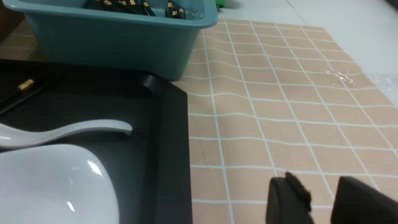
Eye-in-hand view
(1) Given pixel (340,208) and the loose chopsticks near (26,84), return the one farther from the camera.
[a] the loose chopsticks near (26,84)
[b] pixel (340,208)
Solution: a
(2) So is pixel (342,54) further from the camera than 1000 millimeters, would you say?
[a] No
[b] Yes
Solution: a
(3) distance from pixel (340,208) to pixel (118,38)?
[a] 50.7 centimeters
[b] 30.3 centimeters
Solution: b
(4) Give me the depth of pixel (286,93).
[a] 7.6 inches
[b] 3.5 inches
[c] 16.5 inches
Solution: c
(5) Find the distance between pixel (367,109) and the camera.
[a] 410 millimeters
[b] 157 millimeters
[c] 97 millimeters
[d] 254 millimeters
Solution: a
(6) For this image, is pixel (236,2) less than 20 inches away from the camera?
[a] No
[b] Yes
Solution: a
